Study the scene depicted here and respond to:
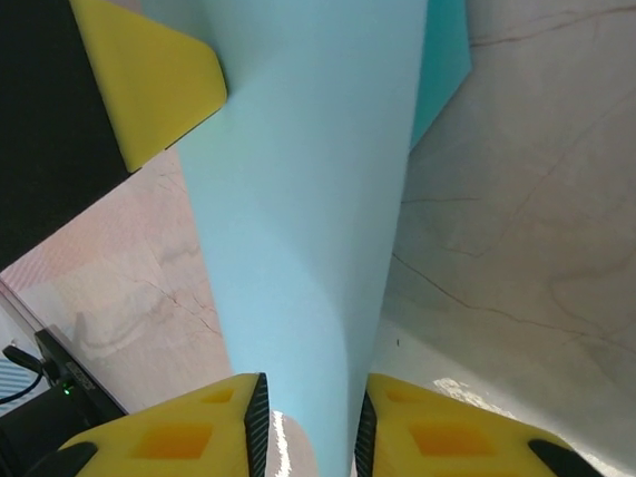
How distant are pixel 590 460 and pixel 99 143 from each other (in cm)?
11.5

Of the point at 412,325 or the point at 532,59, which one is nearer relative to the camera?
the point at 532,59

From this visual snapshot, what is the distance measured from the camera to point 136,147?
88 mm

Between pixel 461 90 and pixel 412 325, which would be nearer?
pixel 461 90

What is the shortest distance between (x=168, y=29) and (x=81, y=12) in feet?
0.067

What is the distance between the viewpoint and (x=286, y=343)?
0.142m

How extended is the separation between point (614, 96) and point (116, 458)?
87 mm

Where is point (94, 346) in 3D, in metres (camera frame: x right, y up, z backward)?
(-0.163, -0.078, -0.313)

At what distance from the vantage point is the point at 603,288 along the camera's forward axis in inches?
2.92

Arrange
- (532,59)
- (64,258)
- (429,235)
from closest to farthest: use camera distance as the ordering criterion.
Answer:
1. (532,59)
2. (429,235)
3. (64,258)

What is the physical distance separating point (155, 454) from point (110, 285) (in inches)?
7.58

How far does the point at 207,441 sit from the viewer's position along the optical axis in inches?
2.60

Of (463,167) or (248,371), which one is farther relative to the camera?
(248,371)

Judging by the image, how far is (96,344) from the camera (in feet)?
1.006

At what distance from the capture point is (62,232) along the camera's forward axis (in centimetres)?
26.0

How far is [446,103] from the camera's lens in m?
0.079

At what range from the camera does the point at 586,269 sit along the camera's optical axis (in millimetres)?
75

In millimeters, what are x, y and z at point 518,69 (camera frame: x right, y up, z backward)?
(32, 27, -70)

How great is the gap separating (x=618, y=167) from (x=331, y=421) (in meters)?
0.111

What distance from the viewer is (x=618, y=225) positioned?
6.9 centimetres

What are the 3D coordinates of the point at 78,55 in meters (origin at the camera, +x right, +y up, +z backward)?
(-0.045, 0.035, -0.080)

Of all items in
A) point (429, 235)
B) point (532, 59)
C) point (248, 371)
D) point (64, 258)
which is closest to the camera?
point (532, 59)

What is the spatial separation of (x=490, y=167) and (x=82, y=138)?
3.01 inches
